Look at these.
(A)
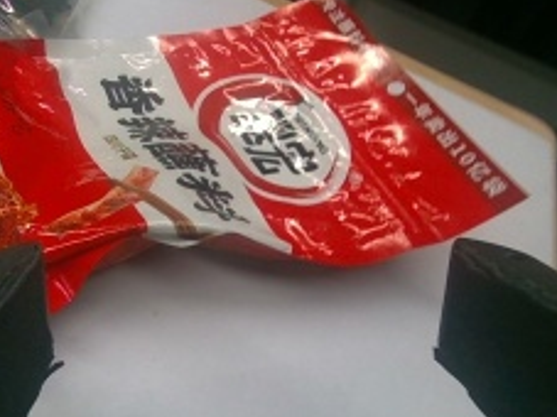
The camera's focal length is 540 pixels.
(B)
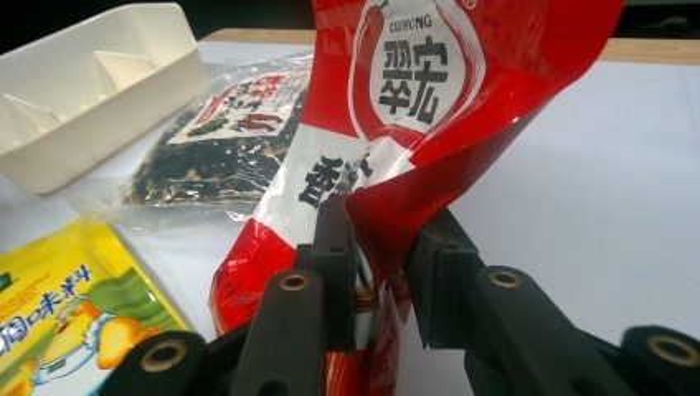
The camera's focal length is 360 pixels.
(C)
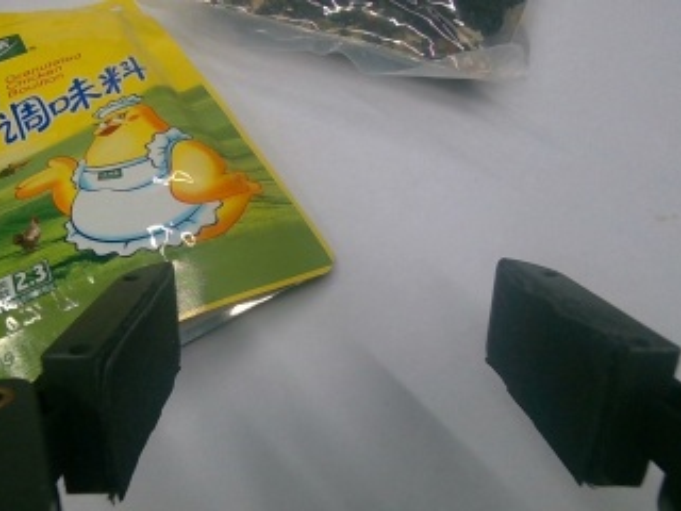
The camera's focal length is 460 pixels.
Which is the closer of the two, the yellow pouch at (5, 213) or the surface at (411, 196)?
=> The yellow pouch at (5, 213).
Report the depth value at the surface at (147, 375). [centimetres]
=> About 7.3 cm.
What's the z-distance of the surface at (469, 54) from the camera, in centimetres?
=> About 18.9 cm.
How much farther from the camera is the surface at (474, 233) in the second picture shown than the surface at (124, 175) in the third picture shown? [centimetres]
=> 6.7 cm.
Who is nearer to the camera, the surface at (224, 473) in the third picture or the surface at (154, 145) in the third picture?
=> The surface at (224, 473) in the third picture.
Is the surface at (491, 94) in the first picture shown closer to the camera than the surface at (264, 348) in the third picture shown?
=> Nope.
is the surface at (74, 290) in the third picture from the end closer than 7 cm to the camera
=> Nope.
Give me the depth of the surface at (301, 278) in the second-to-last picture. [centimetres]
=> About 6.9 cm.
